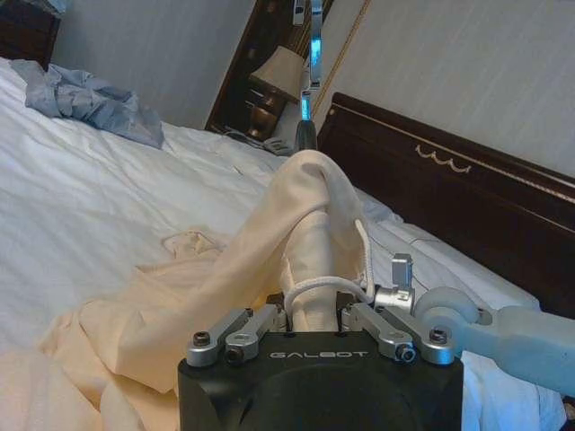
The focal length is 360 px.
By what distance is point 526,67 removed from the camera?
68.77 inches

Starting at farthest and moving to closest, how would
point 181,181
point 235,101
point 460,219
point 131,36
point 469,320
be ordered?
point 235,101, point 131,36, point 460,219, point 181,181, point 469,320

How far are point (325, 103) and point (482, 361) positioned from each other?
7.498ft

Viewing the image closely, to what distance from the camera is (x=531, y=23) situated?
1.764 meters

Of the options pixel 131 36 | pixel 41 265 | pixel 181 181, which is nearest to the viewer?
pixel 41 265

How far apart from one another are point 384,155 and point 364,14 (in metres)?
1.143

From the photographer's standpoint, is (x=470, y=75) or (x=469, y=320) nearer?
(x=469, y=320)

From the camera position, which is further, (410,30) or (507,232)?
(410,30)

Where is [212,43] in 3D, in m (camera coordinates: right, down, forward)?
(-0.780, -1.797, 3.568)

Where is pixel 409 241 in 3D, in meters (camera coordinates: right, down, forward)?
(0.511, 0.087, 1.511)

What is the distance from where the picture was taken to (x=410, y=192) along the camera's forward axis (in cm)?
204.7

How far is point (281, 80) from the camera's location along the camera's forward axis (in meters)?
2.637

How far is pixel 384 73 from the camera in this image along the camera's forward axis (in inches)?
92.20

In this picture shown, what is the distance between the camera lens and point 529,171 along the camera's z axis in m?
1.626

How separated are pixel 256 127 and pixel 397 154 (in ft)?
3.963

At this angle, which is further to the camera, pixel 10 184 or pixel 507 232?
pixel 507 232

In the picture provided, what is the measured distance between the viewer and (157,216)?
0.733 m

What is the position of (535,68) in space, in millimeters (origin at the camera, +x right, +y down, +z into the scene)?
(1206, -746, 1721)

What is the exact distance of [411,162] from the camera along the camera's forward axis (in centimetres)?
206.4

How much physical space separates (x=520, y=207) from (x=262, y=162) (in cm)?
121.5

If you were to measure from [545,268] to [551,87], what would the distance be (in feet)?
2.821

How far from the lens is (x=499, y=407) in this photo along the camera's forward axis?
2.243 ft

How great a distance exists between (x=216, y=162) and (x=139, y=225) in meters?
0.812
